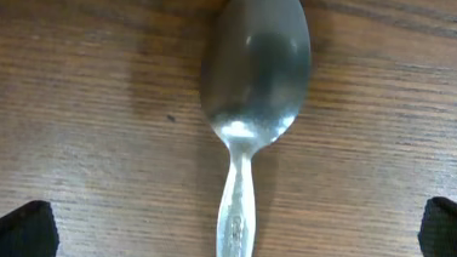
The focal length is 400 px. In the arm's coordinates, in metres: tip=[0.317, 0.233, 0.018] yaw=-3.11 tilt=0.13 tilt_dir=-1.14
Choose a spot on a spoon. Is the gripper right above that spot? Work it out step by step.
Spoon: pixel (257, 56)
Going straight down, the gripper lands at: (241, 184)
Error right in the image ≈ 0.003 m
Error up in the image ≈ 0.038 m
Image right, in the arm's axes = (cos(yaw), sin(yaw)) = (cos(-3.11), sin(-3.11)) = (-1.000, -0.032)
Image up, in the arm's axes = (-sin(yaw), cos(yaw)) = (0.032, -1.000)
Move = error right × image right + error up × image up = 0.003 × (-1.000, -0.032) + 0.038 × (0.032, -1.000) = (-0.002, -0.038) m
New position = tip + move = (0.317, 0.233) + (-0.002, -0.038) = (0.315, 0.195) m
Length of the move = √((-0.002)² + (-0.038)²) = 0.038 m
Lined up (within 0.02 m)? 0.038 ≥ 0.02, so no
